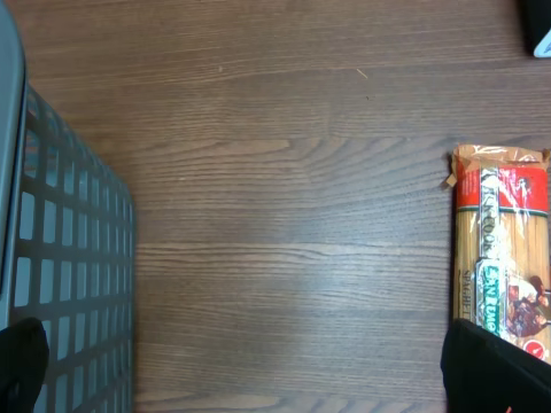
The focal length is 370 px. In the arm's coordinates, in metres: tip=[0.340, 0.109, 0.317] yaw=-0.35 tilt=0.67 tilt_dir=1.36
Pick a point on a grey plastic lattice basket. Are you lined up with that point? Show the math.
Grey plastic lattice basket: at (1, 207)
Spot straight below the gripper: (269, 298)
Error right in the image: about -0.107 m
Error up in the image: about 0.045 m
Image right, in the arm's axes = (cos(yaw), sin(yaw)) = (cos(-0.35), sin(-0.35)) = (0.939, -0.343)
Image up, in the arm's axes = (-sin(yaw), cos(yaw)) = (0.343, 0.939)
Move = error right * image right + error up * image up = -0.107 * (0.939, -0.343) + 0.045 * (0.343, 0.939) = (-0.085, 0.079) m
Goal = tip + move = (0.340, 0.109) + (-0.085, 0.079) = (0.255, 0.188) m
Distance to move = sqrt((-0.085)^2 + 0.079^2) = 0.116 m
Lined up (within 0.02 m)? 0.116 >= 0.02, so no
